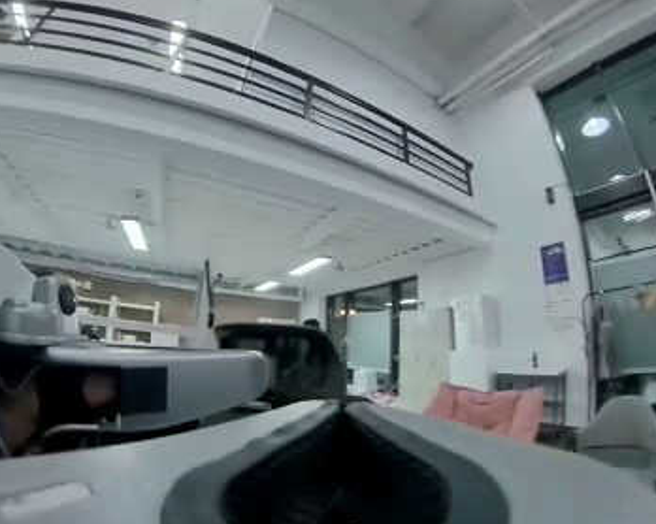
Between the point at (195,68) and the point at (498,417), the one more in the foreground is the point at (498,417).
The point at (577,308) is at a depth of 2.54 m.
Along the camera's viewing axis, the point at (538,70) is 3.17 m out.
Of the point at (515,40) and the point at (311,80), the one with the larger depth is the point at (515,40).
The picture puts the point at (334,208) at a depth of 3.44 m.
